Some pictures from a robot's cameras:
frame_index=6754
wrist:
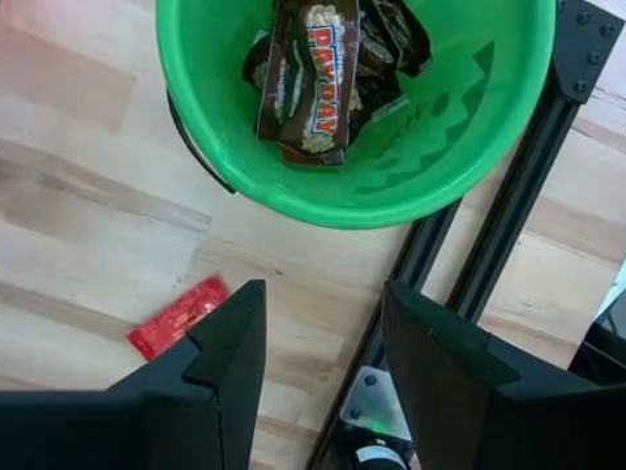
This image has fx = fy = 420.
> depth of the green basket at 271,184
It's 18 cm away.
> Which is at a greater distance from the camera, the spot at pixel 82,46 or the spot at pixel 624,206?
Looks like the spot at pixel 624,206.
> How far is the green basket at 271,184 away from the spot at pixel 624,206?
I'd say 32 cm.
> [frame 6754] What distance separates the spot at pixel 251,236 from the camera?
32 cm from the camera.
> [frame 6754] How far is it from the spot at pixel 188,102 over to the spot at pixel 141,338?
My estimate is 22 cm.
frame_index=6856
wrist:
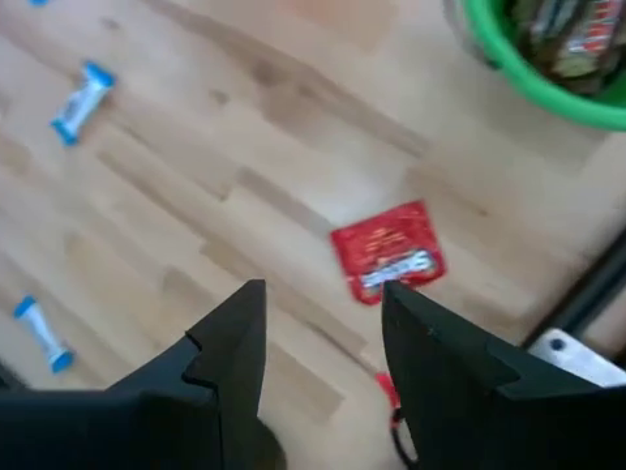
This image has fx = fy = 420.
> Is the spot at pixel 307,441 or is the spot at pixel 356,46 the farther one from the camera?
the spot at pixel 307,441
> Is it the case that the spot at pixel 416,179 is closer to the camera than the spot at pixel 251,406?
no
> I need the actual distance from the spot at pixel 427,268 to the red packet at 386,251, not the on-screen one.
It comes to 4 cm.
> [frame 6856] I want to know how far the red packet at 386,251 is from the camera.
Roughly 36 cm from the viewpoint.
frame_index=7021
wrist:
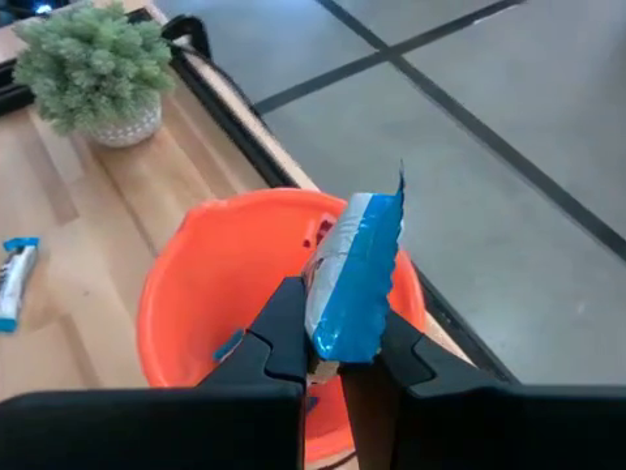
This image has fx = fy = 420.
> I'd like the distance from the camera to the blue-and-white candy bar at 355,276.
It's about 8 cm away.
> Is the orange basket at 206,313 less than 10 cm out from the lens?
no
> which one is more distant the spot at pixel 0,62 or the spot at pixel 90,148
the spot at pixel 0,62
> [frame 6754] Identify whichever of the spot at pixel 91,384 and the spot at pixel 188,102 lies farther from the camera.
The spot at pixel 91,384 is the more distant one.
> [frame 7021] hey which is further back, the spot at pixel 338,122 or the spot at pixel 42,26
The spot at pixel 338,122 sits farther back.
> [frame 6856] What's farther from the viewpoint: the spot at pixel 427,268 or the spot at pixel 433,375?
The spot at pixel 427,268 is farther.
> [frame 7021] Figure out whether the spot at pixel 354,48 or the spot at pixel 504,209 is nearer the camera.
The closer one is the spot at pixel 504,209.
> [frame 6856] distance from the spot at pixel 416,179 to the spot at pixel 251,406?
It comes to 30 cm.
